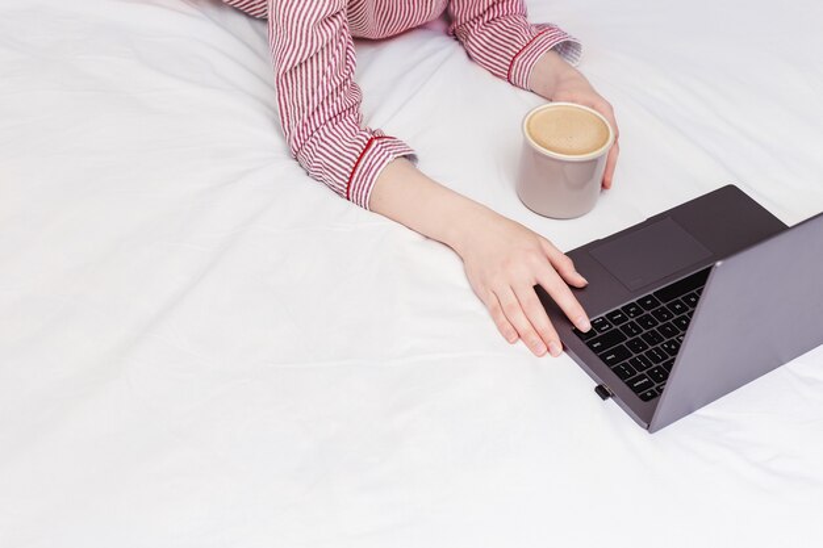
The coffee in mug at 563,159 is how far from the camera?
about 128.7 centimetres
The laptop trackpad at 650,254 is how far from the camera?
about 129.2 centimetres
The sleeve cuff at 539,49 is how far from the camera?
about 151.0 centimetres
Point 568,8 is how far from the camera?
about 165.8 centimetres
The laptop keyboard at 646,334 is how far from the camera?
about 121.9 centimetres
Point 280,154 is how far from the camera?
about 141.6 centimetres
